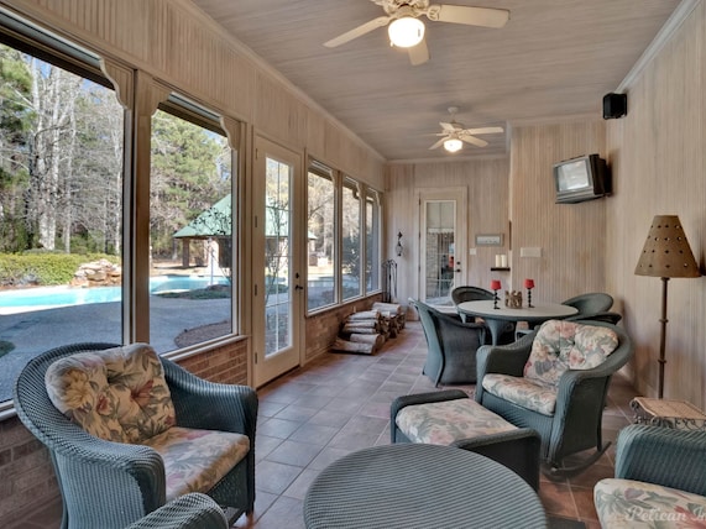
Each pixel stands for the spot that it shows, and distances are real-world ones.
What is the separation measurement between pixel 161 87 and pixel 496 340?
3.41 metres

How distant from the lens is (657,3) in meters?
2.83

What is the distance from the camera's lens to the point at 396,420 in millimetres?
2194

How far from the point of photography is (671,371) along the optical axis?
3.13 m

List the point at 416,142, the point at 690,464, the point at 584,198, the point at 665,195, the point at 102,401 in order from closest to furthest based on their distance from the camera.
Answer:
the point at 690,464, the point at 102,401, the point at 665,195, the point at 584,198, the point at 416,142

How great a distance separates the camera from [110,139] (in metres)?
2.49

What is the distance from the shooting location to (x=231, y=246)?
3.60 metres

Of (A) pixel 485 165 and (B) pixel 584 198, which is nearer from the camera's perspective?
(B) pixel 584 198

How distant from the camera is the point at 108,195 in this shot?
98.1 inches

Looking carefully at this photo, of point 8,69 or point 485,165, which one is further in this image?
point 485,165

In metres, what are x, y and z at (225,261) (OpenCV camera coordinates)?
(-1.07, -0.03, 3.54)

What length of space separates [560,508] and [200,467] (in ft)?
5.70

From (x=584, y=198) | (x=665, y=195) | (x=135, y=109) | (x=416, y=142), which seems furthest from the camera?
(x=416, y=142)

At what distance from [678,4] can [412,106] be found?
261 cm

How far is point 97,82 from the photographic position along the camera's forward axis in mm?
2438

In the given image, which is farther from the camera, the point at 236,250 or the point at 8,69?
the point at 236,250

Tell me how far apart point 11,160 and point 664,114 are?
4.37m

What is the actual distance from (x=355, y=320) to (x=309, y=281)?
3.37 ft

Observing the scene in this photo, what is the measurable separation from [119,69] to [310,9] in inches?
52.8

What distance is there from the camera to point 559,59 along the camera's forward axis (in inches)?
145

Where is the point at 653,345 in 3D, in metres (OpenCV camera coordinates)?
(2.63, 0.71, 3.53)

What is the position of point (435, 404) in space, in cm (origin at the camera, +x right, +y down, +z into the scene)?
(46, 77, 226)

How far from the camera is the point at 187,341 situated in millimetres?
3112
